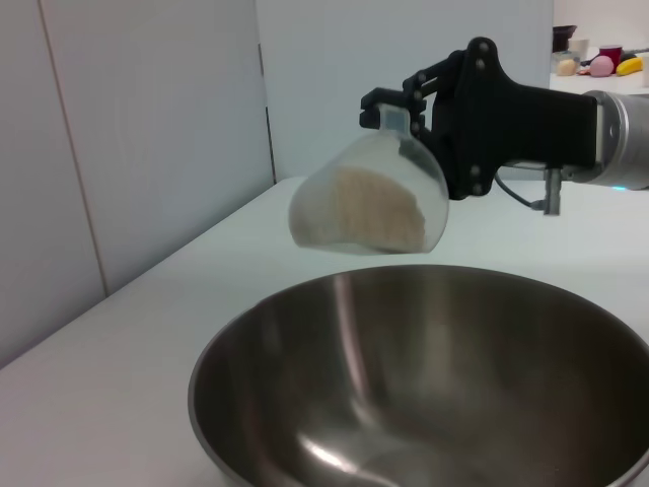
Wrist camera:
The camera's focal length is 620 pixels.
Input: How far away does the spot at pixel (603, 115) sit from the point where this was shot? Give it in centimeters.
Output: Around 39.5 centimeters.
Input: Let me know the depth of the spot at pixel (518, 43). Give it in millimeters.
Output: About 779 millimeters.
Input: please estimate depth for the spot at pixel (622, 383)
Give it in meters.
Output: Its depth is about 0.304 meters.
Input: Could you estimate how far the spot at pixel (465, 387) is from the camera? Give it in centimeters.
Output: Depth: 39.2 centimeters.
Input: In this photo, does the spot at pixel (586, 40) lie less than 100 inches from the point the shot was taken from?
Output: yep
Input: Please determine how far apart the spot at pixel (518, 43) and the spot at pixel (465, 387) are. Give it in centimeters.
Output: About 54.0 centimeters.
